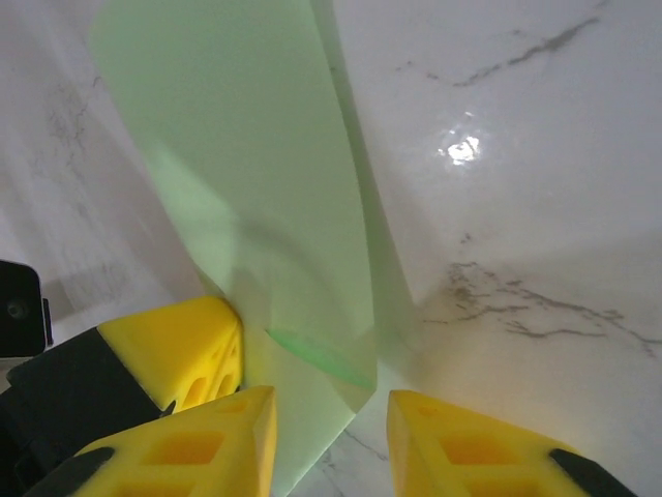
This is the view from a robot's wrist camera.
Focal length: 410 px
Need depth of the spot at (x=537, y=337) from the camera. (in mm) Roughly is fine. Just the number.
67
need distance the spot at (x=385, y=156) to the spot at (x=580, y=316)
(in mm) Roughly is fine. Just the number.
42
Please tell me the depth of the spot at (x=488, y=348) as seen from the camera. (in mm) Roughly is fine. Just the number.
76
